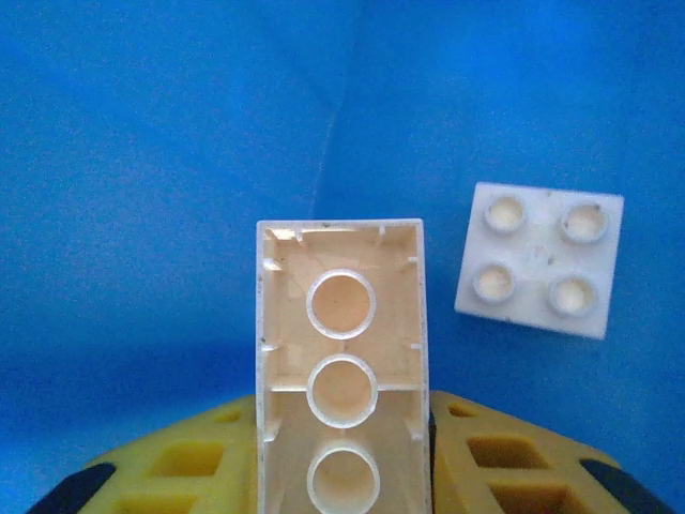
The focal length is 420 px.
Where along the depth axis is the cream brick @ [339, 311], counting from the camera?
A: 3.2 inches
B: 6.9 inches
A
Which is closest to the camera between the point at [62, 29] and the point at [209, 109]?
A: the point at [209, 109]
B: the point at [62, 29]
B
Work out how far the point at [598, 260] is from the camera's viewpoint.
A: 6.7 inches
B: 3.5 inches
B
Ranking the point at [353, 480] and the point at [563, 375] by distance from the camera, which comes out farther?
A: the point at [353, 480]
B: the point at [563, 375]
B
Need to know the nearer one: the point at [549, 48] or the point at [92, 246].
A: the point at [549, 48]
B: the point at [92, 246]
B
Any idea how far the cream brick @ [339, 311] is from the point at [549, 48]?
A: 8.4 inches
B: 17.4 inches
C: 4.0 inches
C
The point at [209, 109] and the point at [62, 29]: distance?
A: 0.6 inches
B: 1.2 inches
B
